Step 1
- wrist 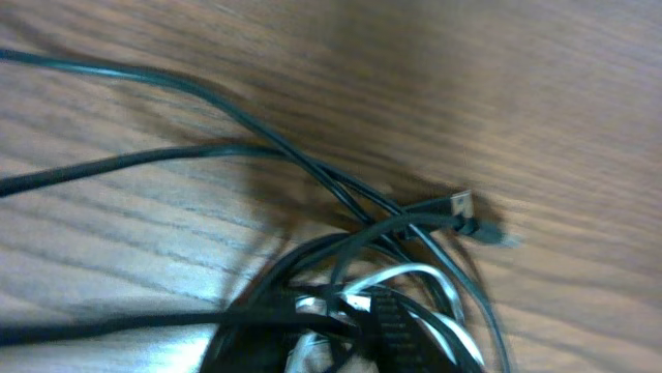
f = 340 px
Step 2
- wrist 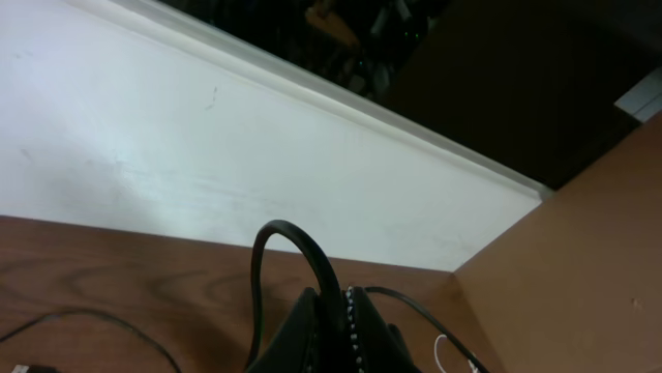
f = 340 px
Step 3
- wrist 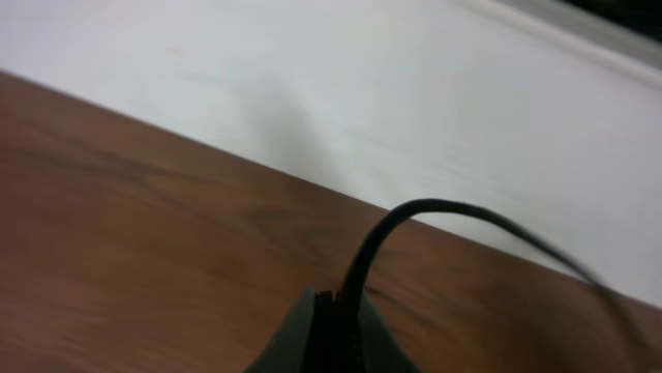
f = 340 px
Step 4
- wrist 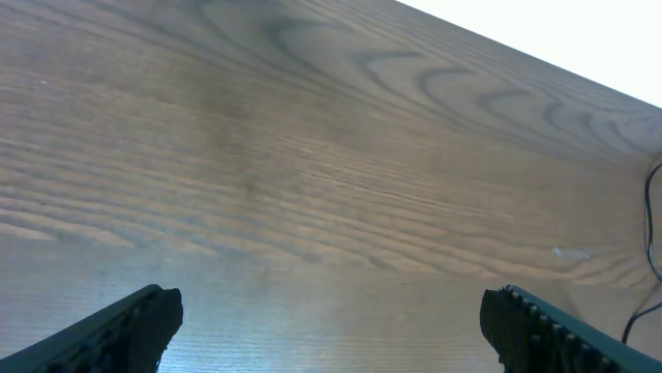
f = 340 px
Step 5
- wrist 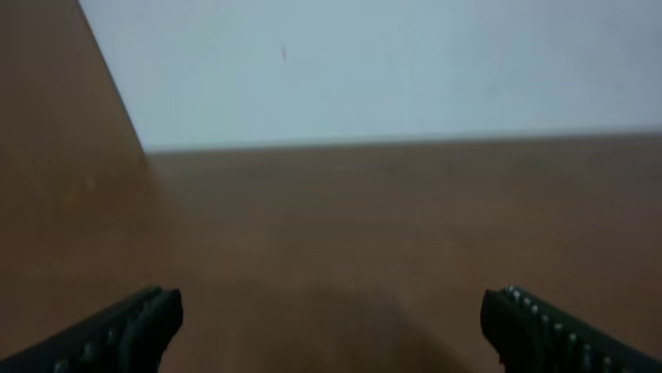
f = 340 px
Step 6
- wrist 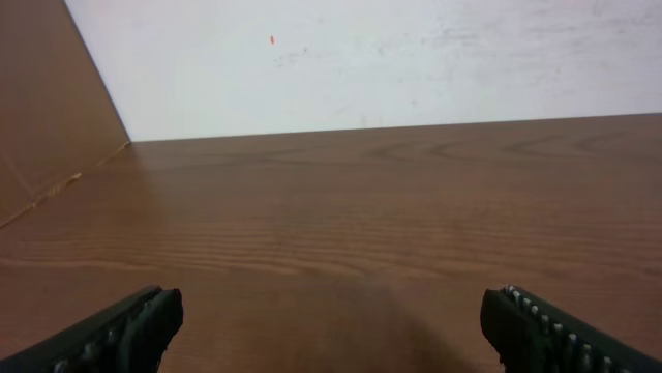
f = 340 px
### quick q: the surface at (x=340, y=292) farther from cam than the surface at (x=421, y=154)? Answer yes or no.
no

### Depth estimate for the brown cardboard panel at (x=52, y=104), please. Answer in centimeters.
54.7 centimeters

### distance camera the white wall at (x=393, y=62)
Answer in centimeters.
54.6 centimeters

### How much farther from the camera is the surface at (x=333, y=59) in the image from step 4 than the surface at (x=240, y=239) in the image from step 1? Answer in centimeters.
26.1 centimeters

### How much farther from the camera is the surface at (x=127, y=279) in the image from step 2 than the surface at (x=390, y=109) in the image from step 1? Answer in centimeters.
37.9 centimeters

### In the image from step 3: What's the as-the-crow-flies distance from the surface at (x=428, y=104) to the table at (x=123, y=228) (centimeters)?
44.6 centimeters

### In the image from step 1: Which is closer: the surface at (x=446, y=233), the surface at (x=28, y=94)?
the surface at (x=28, y=94)

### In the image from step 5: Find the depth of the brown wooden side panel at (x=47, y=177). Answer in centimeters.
52.8 centimeters

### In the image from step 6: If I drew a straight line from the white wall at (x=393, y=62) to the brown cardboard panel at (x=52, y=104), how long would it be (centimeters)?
56.4 centimeters

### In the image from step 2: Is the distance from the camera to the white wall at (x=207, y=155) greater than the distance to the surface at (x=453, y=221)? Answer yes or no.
no

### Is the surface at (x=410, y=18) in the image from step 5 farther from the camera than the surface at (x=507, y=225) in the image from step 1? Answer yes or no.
yes

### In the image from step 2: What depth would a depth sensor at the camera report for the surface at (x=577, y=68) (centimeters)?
77.1 centimeters

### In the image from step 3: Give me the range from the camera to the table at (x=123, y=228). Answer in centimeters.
46.3 centimeters

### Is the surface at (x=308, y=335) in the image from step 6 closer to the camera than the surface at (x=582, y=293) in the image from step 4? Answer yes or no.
yes

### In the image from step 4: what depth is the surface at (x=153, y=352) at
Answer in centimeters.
8.3 centimeters

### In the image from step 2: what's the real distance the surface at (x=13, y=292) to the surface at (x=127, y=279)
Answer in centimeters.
13.1 centimeters

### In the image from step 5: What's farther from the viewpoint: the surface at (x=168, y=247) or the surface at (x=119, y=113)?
the surface at (x=119, y=113)

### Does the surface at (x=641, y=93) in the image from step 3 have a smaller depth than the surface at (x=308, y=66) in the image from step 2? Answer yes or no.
yes

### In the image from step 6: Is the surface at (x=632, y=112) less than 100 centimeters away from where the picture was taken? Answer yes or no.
yes

